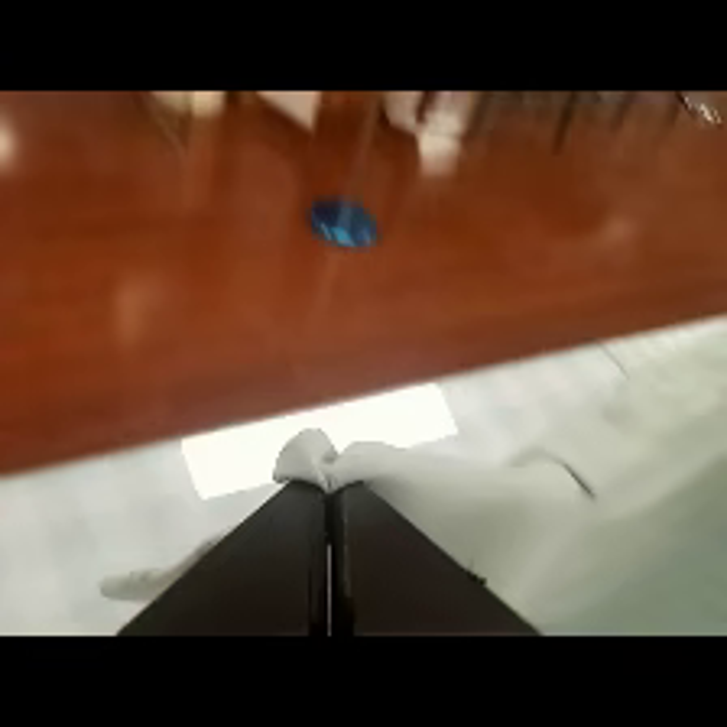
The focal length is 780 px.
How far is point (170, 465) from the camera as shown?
30.98 inches

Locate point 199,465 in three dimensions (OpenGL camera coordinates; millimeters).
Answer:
(-142, -92, -796)

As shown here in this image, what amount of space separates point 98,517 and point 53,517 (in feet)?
0.13

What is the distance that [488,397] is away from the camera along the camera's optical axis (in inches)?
39.03

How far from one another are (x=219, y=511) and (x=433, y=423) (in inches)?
11.52

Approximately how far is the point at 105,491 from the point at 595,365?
698 millimetres

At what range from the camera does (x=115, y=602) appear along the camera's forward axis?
26.61 inches

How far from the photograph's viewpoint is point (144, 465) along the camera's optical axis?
0.78 metres

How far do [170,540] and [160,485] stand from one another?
6.2 cm

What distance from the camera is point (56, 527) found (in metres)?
0.71

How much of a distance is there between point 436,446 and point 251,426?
21.7 cm

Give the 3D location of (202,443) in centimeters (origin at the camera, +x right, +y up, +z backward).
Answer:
(-14.2, -7.0, -81.5)

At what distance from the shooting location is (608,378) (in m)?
1.09

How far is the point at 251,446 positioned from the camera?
83.1 centimetres

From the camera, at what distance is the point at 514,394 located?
3.308ft

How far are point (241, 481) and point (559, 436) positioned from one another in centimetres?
41.5

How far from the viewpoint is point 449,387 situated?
98.6 cm

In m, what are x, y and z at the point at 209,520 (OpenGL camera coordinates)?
(-0.126, -0.141, -0.758)
